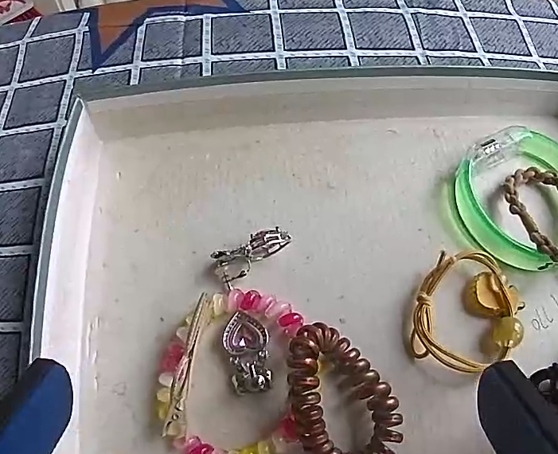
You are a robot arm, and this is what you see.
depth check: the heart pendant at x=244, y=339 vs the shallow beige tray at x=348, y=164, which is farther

shallow beige tray

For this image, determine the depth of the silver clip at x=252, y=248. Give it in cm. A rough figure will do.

20

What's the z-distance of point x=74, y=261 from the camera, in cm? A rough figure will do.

21

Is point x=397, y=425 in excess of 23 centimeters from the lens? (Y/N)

N.

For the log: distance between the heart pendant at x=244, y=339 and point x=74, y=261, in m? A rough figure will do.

0.08

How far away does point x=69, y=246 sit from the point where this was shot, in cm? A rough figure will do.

20

